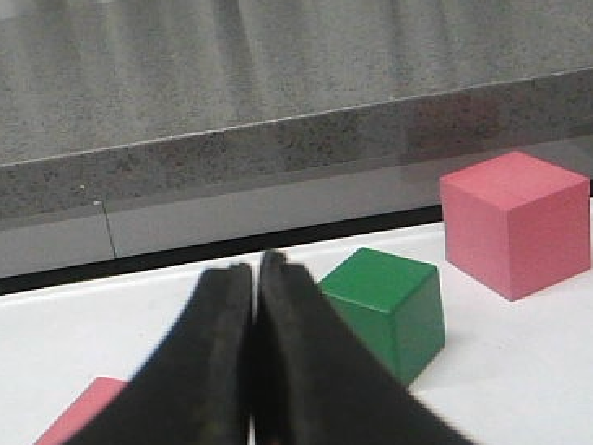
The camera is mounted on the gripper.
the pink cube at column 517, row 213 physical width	83 mm
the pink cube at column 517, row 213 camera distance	447 mm
